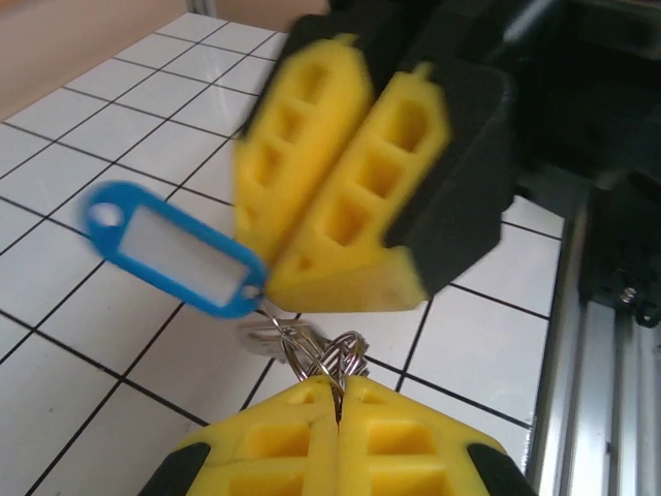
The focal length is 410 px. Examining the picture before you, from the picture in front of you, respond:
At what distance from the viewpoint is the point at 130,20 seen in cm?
69.7

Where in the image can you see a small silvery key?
[266,336]

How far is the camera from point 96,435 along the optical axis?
295 mm

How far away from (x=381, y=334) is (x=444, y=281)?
24.6 centimetres

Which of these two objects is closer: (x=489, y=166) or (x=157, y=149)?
(x=489, y=166)

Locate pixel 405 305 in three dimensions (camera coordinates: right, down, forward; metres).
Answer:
(0.019, 0.014, 0.103)

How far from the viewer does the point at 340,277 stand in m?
0.09

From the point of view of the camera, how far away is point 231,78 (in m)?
0.61

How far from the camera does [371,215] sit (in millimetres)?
87

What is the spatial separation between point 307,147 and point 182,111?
523 millimetres

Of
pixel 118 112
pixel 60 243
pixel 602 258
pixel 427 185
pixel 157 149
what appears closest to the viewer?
pixel 427 185

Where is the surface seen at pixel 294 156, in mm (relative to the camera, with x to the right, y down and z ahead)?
(-8, -23, 101)

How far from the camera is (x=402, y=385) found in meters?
0.32

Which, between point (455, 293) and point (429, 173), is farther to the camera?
point (455, 293)

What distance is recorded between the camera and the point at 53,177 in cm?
47.3

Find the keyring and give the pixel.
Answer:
(333, 362)

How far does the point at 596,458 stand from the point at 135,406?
337 millimetres

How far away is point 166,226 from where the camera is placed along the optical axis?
0.10 m

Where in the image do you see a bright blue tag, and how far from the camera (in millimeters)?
[170,248], 99 millimeters

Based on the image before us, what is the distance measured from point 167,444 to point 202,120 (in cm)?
40.4
